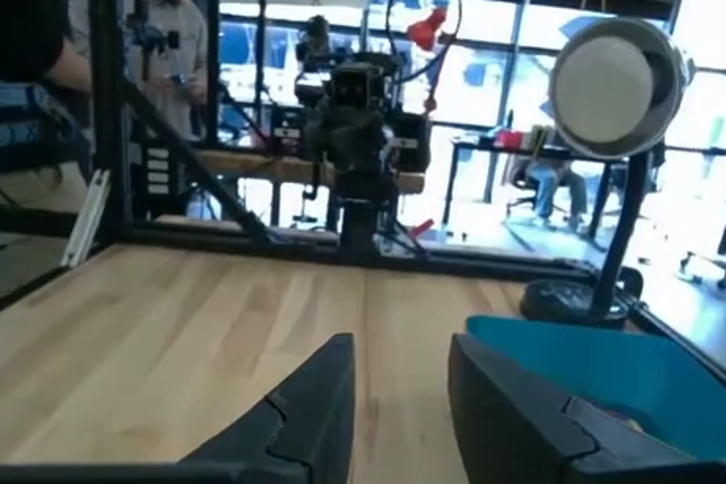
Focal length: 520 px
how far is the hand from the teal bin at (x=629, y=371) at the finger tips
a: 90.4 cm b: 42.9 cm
b: 42.9 cm
